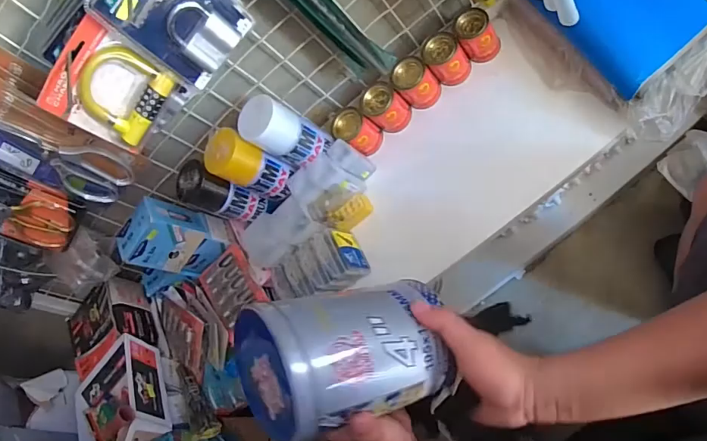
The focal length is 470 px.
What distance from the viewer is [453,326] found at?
0.365 m

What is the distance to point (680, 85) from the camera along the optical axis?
466mm

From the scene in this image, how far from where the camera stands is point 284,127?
1.932ft

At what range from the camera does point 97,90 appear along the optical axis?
15.69 inches

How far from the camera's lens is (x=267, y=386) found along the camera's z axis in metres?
0.346

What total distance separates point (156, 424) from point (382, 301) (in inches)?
18.69

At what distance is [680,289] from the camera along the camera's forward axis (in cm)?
39.4

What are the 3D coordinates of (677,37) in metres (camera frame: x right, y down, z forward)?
(0.398, -0.222, 0.445)

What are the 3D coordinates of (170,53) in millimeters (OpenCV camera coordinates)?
(-174, -142, 385)

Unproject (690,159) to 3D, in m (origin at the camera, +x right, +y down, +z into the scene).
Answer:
(0.504, -0.079, 0.569)

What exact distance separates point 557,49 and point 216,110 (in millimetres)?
499

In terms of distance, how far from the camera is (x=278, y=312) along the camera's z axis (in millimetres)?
333

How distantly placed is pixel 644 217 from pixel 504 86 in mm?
432

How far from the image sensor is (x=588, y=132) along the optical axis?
553 mm

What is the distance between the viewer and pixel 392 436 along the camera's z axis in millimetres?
384
